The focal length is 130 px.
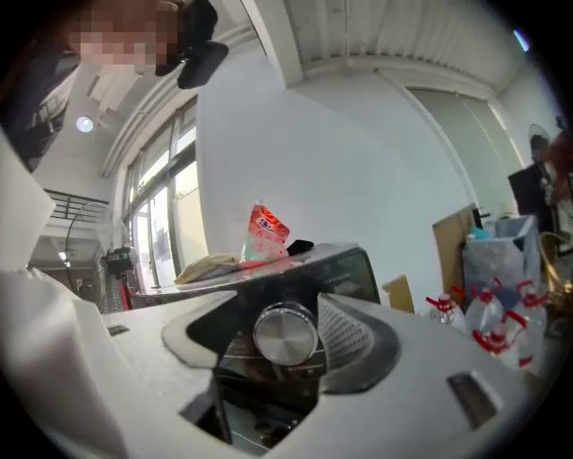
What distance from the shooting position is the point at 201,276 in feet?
1.321

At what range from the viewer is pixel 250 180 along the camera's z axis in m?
1.020

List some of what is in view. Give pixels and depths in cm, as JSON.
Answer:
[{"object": "silver dial", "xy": [287, 335], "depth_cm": 9.9}]

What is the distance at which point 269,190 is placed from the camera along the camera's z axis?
96.9 centimetres

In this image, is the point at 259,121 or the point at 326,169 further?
the point at 259,121

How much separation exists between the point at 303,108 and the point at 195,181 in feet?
5.204

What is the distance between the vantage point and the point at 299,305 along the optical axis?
135 millimetres

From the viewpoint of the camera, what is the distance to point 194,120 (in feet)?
6.090

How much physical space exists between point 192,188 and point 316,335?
2.070m

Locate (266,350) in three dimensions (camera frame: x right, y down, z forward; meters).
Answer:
(-0.013, 0.110, 0.098)

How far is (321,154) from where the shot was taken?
885mm

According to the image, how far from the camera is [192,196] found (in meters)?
1.621

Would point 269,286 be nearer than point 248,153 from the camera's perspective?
Yes

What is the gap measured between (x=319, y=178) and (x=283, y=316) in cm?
92.3

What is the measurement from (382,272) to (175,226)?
2386mm

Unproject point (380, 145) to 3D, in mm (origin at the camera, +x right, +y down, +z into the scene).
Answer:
(742, -619, 774)

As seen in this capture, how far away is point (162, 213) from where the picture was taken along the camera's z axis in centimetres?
177.8

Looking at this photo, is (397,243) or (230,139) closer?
(397,243)
